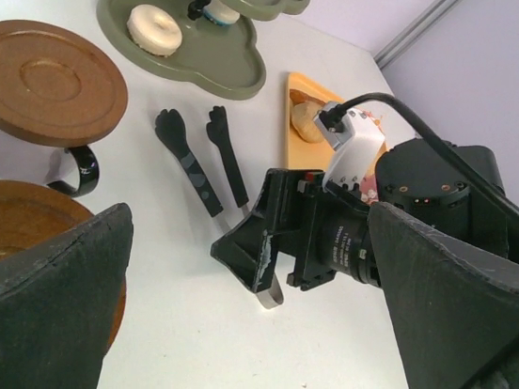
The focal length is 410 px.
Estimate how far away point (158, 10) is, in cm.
51.3
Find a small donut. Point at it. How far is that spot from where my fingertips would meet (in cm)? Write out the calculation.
Where the fingertips would meet: at (250, 213), depth: about 14.9 cm
Small donut: at (154, 29), depth: about 49.3 cm
Forward = object depth - fingertip depth = 49.3 - 14.9 = 34.4 cm
Right of the fingertips: about -12.1 cm
Down from the fingertips: about -18.4 cm
Total distance = sqrt(forward^2 + right^2 + down^2) = sqrt(34.4^2 + (-12.1)^2 + (-18.4)^2) = 40.8 cm
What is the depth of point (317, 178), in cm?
32.2
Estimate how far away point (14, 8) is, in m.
0.429
